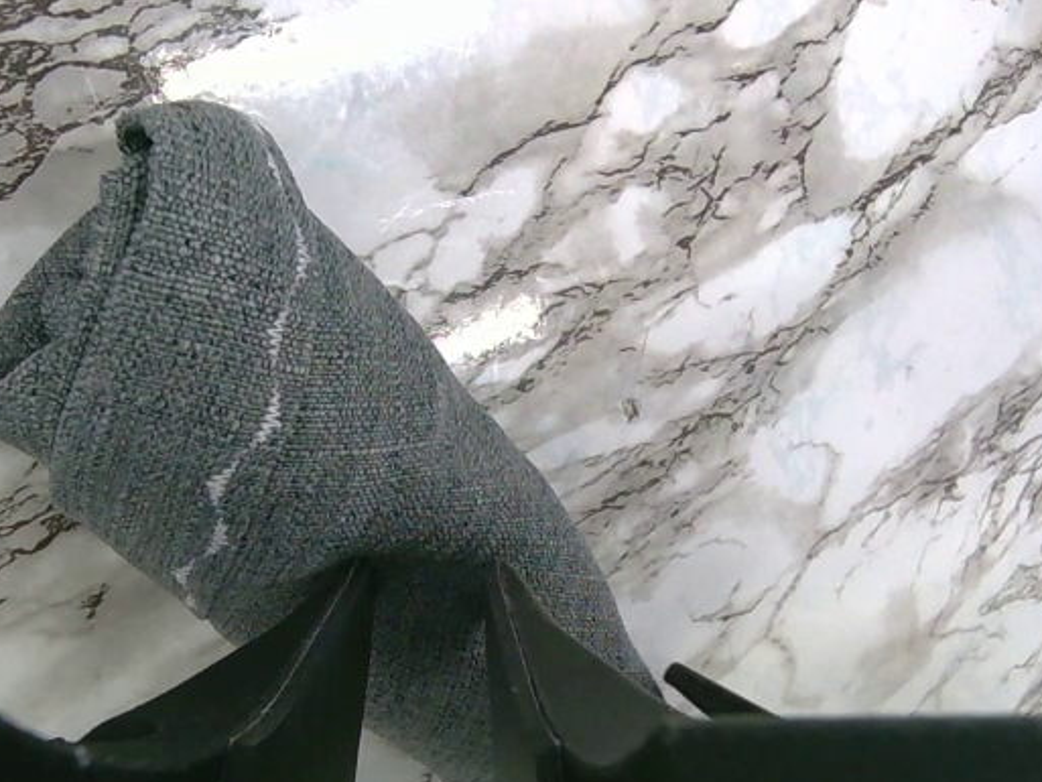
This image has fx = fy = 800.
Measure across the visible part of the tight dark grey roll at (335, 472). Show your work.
Actual size ~ 6.3 cm
Edges: (199, 615), (444, 359)
Size in the image = sqrt((444 - 199)**2 + (615 - 359)**2) = 354 px
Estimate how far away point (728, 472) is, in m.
0.23
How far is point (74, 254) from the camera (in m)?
0.12
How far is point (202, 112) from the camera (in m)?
0.12
